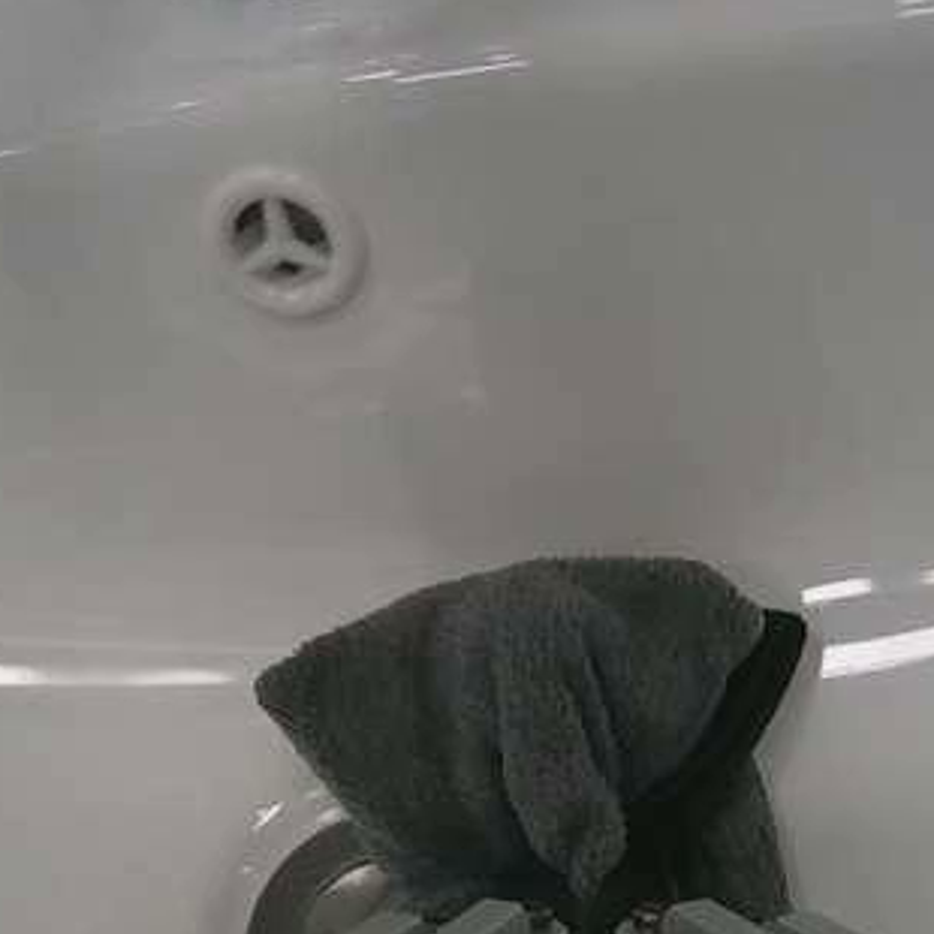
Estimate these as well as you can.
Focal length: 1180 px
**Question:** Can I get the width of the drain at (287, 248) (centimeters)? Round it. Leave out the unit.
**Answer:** 3

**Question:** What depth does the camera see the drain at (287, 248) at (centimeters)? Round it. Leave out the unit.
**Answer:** 20

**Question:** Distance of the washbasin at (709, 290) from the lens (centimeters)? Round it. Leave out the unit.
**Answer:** 20

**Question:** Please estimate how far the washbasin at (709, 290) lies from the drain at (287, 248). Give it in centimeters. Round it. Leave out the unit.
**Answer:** 7

